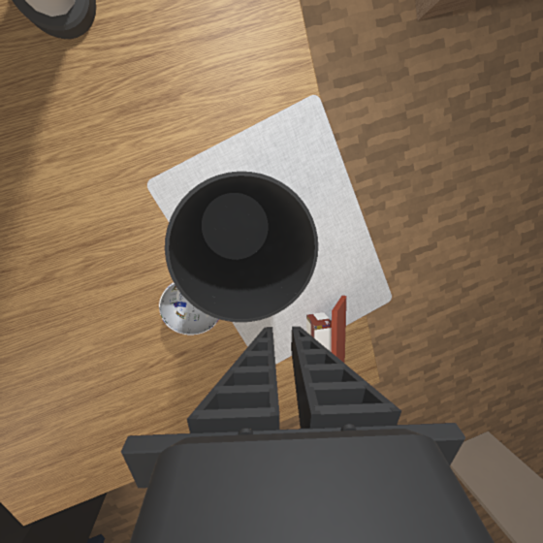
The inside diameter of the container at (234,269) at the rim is 13 cm.
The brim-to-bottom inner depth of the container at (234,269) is 21 cm.
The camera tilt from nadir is 19 deg.
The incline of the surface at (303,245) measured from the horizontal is 89 deg.
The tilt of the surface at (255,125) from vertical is 88 deg.
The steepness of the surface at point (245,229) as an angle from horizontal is 0 deg.
